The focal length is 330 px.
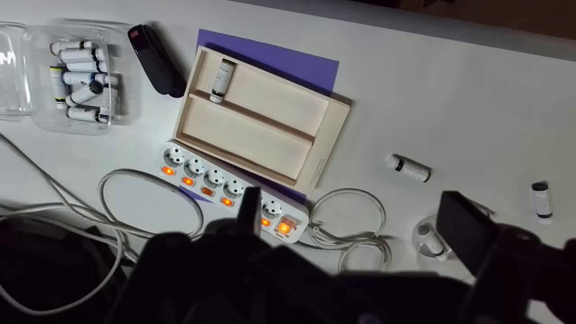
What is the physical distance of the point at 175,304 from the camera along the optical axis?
0.088 metres

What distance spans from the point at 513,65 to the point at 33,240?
1.003 m

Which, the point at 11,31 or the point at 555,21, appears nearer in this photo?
the point at 11,31

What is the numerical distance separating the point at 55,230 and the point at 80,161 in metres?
0.178

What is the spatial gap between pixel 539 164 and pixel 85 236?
939 millimetres

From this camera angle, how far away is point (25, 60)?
62.1cm

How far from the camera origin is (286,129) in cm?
62.8

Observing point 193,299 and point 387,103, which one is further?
point 387,103

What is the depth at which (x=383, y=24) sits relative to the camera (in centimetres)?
57.8

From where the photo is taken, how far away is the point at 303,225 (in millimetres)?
644

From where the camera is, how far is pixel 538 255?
0.108 m

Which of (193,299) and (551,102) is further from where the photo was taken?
(551,102)

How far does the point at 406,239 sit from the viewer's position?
68.8 cm

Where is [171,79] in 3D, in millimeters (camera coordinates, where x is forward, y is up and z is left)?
(574, 147, 207)

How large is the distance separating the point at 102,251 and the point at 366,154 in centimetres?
60.9

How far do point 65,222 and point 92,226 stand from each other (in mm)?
62

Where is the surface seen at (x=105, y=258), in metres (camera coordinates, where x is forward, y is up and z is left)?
(0.731, -0.209, 0.408)

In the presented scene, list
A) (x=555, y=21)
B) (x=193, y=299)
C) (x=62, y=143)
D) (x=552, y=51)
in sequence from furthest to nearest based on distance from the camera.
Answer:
(x=555, y=21)
(x=62, y=143)
(x=552, y=51)
(x=193, y=299)

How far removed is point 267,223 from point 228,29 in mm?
372

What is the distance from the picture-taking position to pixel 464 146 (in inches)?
24.69

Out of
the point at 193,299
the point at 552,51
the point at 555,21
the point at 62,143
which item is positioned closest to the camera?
the point at 193,299

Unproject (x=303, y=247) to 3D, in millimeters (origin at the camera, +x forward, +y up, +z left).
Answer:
(702, -179, -28)

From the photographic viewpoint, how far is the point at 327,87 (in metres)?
0.610
